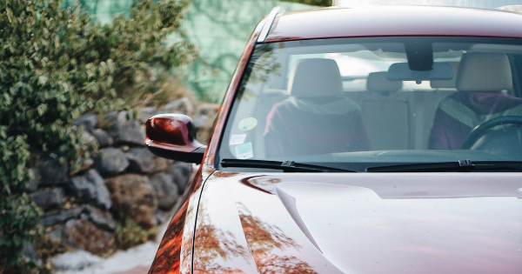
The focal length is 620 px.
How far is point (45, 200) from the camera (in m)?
6.082
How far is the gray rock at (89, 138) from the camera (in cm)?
647.9
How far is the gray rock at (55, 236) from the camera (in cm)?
612.5
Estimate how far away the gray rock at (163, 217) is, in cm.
750.0
